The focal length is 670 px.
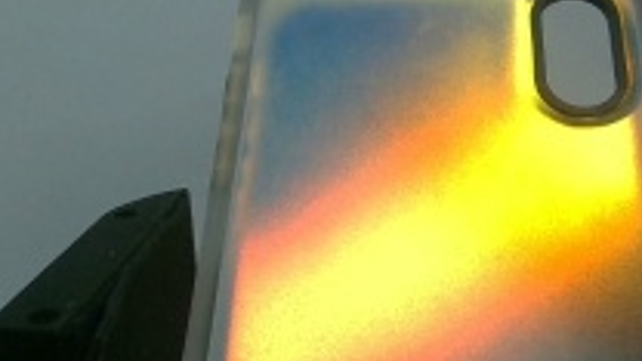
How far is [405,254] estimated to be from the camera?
0.270 ft

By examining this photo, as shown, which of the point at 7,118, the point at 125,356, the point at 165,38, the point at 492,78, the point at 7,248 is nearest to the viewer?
the point at 125,356

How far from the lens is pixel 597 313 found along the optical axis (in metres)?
0.076

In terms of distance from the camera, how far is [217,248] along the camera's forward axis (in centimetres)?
8.7

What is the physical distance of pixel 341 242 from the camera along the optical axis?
0.277ft

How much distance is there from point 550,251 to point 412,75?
32 millimetres

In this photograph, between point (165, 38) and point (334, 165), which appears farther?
point (165, 38)

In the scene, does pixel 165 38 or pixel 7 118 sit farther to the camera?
pixel 165 38

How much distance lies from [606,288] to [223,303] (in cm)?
4.6

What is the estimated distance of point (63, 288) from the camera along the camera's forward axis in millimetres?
70

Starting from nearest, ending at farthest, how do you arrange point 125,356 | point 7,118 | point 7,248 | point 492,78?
point 125,356 < point 492,78 < point 7,248 < point 7,118

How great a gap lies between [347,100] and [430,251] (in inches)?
1.00

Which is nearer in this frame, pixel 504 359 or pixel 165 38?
pixel 504 359

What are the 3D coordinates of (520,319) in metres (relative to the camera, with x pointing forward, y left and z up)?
(0.076, -0.024, -0.016)

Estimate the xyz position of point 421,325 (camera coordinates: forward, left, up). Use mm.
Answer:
(78, -12, -17)

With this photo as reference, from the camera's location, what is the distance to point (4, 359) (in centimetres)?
6.5

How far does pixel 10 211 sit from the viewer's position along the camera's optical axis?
208mm

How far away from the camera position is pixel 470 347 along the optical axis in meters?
0.076

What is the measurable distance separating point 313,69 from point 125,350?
47mm

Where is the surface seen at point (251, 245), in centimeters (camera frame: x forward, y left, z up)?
(8.6, 0.9, -0.8)

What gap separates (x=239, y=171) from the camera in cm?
9.1

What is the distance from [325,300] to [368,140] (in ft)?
0.076

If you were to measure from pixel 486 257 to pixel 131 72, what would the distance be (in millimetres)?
201
